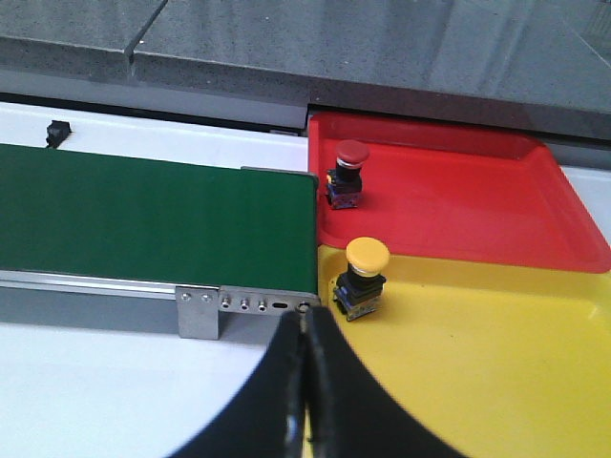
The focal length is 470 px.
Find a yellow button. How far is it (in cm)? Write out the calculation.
Pixel: (368, 255)
Opposite edges: (352, 239), (382, 269)
Size in pixels = sqrt((382 - 352)**2 + (269 - 239)**2) = 42 px
Physical size ~ 3.7 cm
Depth = focal length * physical size / size in pixels = 470 * 3.7 / 42 = 41.4 cm
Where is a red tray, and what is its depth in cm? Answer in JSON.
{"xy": [452, 191], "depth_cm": 59.3}
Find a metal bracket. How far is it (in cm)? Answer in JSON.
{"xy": [200, 304], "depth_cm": 37.3}
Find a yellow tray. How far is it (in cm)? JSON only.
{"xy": [491, 352], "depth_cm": 42.6}
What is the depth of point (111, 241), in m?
0.38
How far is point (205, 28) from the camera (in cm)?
64.0
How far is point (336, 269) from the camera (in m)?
0.47
